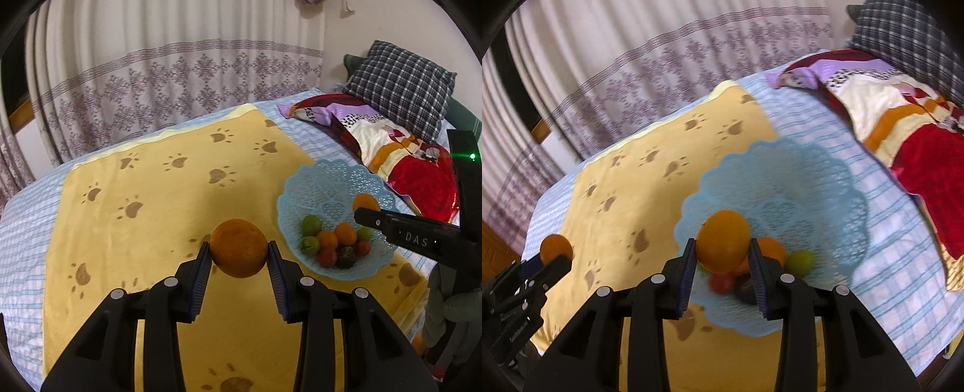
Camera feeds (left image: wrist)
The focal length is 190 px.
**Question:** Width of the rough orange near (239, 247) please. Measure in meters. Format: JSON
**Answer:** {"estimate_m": 0.035}

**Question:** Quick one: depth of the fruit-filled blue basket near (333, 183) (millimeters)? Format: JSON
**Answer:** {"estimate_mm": 317}

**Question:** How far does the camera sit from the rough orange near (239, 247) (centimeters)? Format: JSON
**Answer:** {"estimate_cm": 10.2}

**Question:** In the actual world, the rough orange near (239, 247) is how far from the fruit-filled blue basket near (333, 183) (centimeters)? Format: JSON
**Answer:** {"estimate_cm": 28.5}

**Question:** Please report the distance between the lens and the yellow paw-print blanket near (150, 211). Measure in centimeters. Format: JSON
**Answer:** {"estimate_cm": 32.6}

